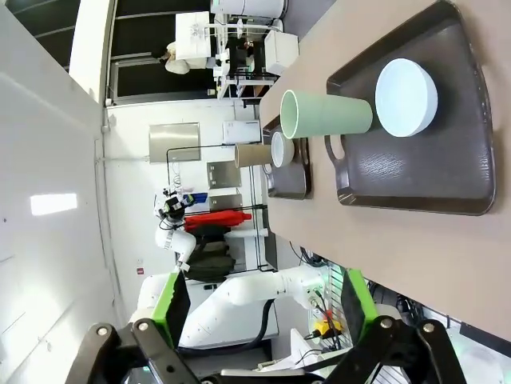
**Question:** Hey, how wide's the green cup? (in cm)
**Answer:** 7.2

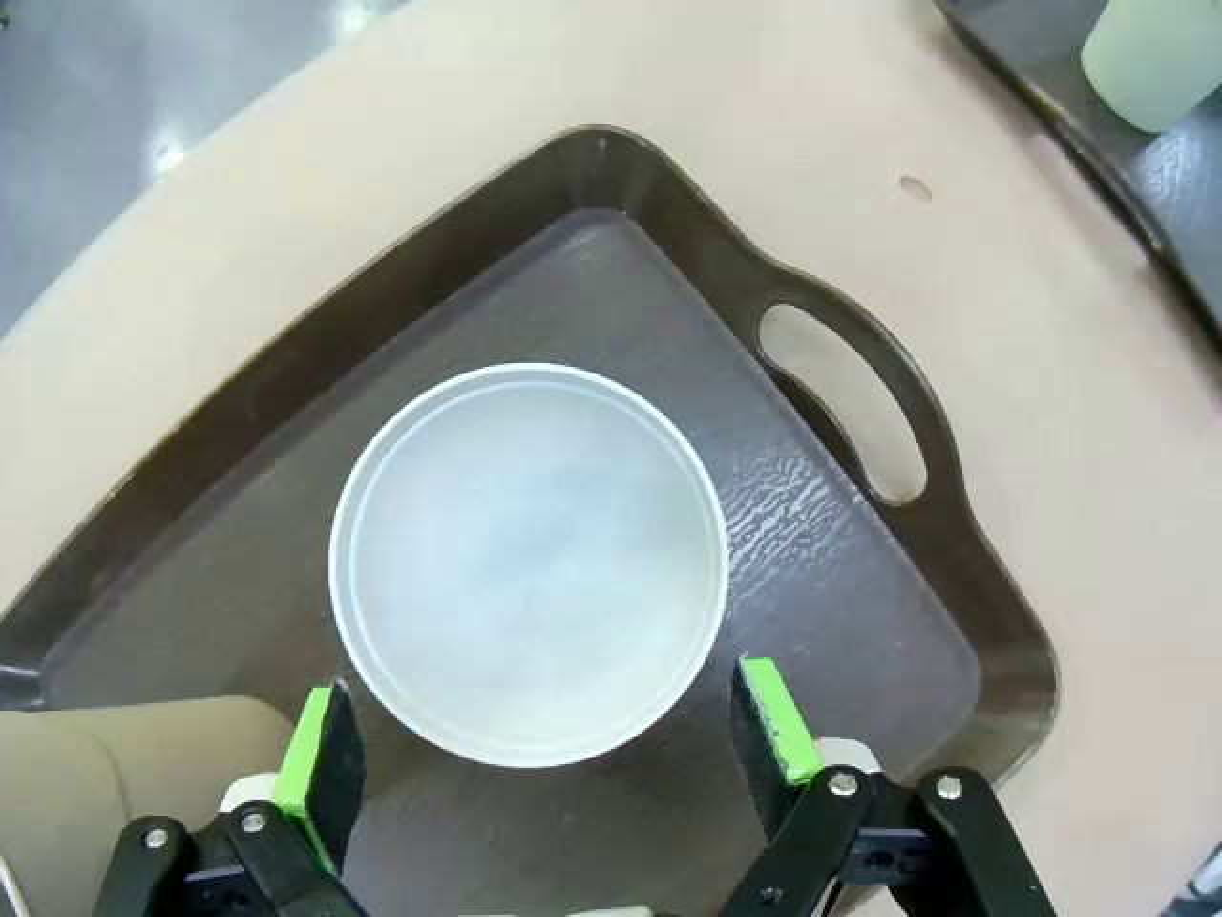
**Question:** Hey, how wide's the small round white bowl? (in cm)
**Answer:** 11.5

